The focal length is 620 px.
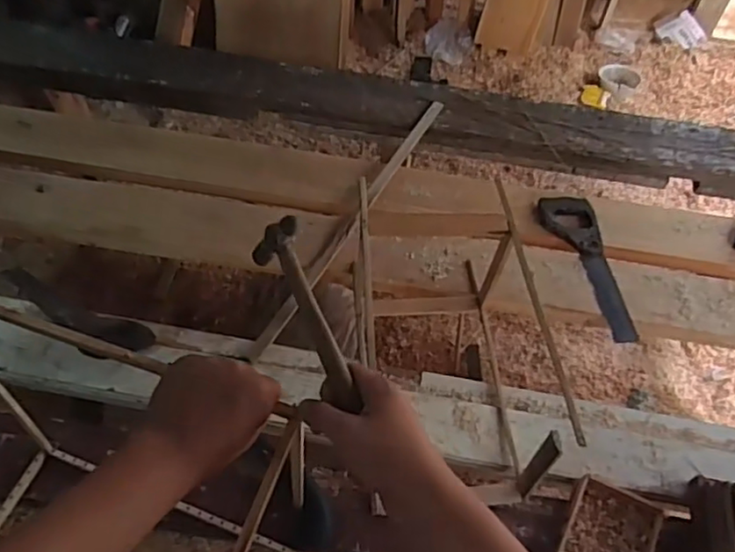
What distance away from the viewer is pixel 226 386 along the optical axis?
19.21 inches

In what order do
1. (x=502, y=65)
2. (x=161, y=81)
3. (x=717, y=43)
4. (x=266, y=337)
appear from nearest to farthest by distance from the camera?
(x=266, y=337)
(x=161, y=81)
(x=502, y=65)
(x=717, y=43)

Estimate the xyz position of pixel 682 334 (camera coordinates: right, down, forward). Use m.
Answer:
(0.557, 0.104, 1.105)

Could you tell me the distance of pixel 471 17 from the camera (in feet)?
7.161

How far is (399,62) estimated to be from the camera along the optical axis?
2.190 m

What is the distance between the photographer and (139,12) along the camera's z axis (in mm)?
2260

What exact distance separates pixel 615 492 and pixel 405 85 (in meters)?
0.909

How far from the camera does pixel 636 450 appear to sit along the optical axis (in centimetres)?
95.8

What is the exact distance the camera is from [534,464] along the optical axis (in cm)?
81.0

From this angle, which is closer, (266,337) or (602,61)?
(266,337)

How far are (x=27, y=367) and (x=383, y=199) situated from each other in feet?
2.285

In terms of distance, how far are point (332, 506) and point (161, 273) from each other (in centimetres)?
92.9

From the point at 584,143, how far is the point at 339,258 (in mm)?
586

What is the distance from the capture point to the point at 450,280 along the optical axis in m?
1.103

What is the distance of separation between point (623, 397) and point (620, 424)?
526 mm

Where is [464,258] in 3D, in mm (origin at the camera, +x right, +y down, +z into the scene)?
(177, -30, 1131)

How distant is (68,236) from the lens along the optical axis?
1.193 meters

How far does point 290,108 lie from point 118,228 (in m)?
0.442

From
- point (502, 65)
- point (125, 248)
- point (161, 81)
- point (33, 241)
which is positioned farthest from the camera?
point (502, 65)

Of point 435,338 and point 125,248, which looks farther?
point 435,338

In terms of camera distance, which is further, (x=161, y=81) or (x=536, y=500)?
(x=161, y=81)

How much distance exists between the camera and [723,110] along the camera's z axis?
2217 millimetres

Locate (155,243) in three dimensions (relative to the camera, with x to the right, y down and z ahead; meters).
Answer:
(-0.396, -0.061, 1.148)
